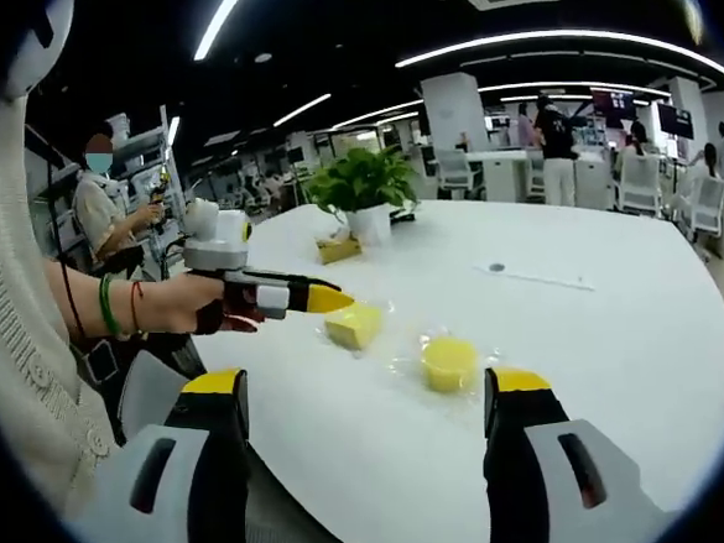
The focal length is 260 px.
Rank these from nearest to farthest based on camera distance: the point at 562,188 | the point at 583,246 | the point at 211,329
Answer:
the point at 211,329 < the point at 583,246 < the point at 562,188

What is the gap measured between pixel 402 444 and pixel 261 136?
636.7cm

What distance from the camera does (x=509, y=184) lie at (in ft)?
8.686

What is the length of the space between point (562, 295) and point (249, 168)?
6234 millimetres

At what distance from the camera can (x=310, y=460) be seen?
264 millimetres

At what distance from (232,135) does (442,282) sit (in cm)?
618.0

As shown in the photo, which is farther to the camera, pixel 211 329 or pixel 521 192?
pixel 521 192

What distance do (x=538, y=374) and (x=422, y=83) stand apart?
616.6 centimetres

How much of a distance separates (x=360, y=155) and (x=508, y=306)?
59.4 cm

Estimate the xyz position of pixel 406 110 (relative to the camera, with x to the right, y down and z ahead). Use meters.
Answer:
(0.984, -3.555, 4.938)

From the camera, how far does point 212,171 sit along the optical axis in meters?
4.959

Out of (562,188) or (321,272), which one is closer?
(321,272)

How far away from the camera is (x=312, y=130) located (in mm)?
5214

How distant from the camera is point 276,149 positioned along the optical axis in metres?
5.313

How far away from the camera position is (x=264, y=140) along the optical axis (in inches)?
203.97

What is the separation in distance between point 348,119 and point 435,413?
19.582 feet

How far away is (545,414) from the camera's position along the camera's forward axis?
2.48 inches

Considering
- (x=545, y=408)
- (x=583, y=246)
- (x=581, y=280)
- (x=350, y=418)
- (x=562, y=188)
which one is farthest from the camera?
(x=562, y=188)

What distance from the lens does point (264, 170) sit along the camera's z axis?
5.418 meters

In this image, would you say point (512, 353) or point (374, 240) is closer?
point (512, 353)

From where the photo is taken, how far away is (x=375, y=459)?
0.836 ft

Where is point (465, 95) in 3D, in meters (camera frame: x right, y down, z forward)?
(2.250, -3.772, 4.375)

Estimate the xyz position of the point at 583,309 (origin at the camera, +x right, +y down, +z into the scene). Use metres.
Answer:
(0.414, 0.080, 0.356)
